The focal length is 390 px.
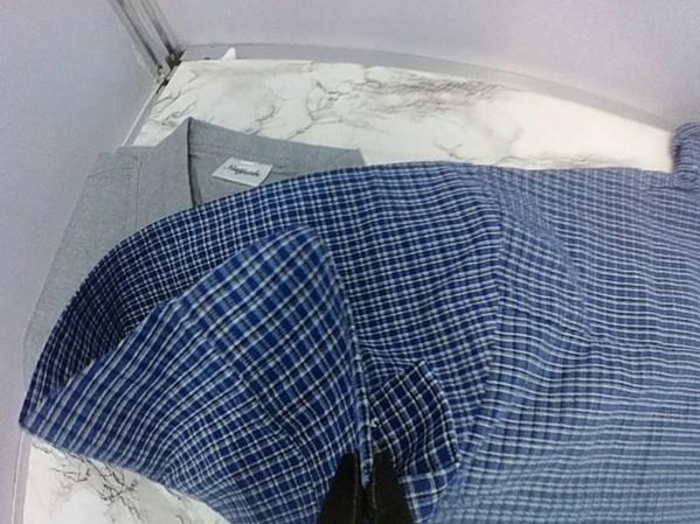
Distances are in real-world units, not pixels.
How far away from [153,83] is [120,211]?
7.99 inches

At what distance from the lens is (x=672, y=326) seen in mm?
193

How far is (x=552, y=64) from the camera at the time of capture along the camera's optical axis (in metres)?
0.277

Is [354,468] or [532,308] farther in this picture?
[532,308]

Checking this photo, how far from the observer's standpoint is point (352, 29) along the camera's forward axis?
1.003ft

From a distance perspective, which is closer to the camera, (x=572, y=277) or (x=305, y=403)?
(x=305, y=403)

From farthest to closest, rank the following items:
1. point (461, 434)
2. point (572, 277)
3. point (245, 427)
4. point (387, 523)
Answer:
1. point (572, 277)
2. point (461, 434)
3. point (245, 427)
4. point (387, 523)

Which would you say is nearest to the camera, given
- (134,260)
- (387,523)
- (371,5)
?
(387,523)

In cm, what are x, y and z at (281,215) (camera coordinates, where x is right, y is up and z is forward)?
(-3.7, 2.5, 20.8)

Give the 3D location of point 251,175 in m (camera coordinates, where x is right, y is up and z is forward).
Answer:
(-0.061, 0.053, 0.235)

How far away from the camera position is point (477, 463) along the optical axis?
0.167 meters

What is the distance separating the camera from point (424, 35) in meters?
0.292

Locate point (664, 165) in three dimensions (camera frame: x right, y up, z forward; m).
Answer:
(0.257, 0.081, 0.245)

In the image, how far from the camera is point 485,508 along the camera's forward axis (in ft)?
0.566

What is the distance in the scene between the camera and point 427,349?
192mm

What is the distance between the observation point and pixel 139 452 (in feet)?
0.439

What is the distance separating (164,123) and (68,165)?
0.330ft

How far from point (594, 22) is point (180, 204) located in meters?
0.324

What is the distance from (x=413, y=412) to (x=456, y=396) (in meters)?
0.023

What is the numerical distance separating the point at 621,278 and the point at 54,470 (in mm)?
423

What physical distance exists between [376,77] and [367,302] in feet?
0.632

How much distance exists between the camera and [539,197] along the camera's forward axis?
238 millimetres

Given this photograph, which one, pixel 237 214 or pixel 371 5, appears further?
pixel 371 5
